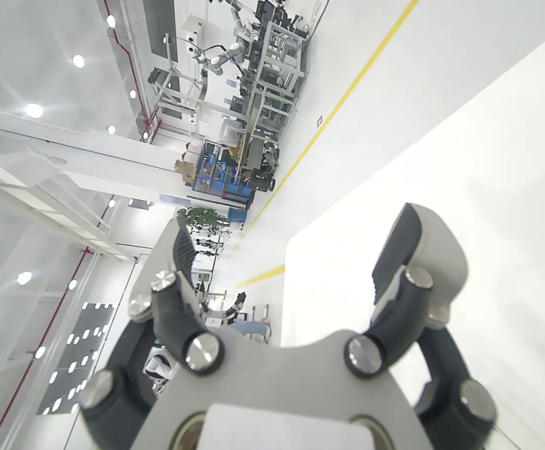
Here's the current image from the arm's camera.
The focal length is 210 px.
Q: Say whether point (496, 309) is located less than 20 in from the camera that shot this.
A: yes
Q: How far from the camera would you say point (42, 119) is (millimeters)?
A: roughly 3943 mm
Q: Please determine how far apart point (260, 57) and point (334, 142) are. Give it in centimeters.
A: roughly 239.5 cm
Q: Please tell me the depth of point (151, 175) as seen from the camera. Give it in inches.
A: roughly 197.5 in
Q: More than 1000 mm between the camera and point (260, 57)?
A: yes
